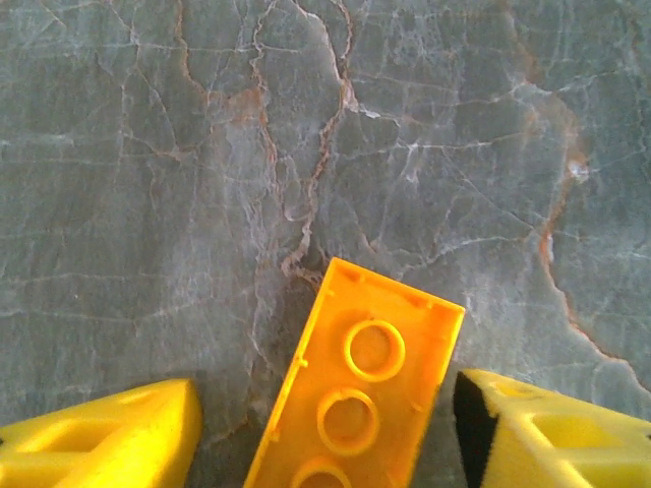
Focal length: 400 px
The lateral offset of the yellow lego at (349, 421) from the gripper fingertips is 0.5 cm to the right.
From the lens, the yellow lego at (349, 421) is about 8.6 cm away.
